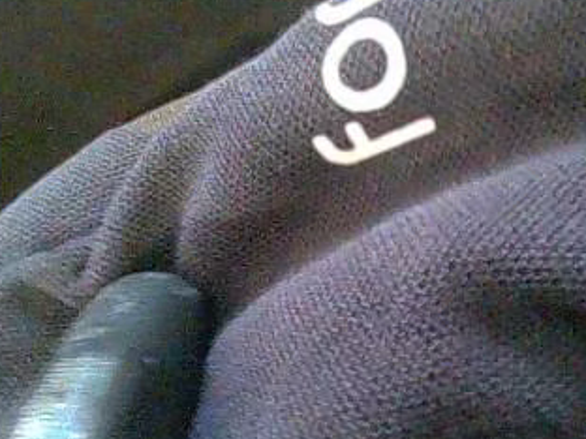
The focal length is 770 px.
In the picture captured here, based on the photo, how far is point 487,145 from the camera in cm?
7.6

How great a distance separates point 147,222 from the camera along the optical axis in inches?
3.96

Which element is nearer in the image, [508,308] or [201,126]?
[508,308]

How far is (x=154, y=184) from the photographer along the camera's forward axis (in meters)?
0.10

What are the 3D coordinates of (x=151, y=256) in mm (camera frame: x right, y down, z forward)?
(-18, 5, 102)

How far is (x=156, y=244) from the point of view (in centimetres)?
10.1

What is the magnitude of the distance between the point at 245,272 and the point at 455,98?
1.35 inches

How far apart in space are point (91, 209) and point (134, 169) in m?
0.01

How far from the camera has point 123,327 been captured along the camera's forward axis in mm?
85

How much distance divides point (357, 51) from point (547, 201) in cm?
2.8

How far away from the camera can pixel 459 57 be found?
7.5 cm

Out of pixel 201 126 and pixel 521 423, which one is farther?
pixel 201 126

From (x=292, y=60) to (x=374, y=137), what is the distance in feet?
0.04

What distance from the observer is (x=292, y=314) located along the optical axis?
0.08 m

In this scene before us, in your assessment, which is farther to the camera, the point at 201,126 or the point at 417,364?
the point at 201,126

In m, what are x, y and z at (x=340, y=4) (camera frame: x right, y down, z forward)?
(0.005, -0.023, 0.083)

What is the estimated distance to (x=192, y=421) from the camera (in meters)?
0.08
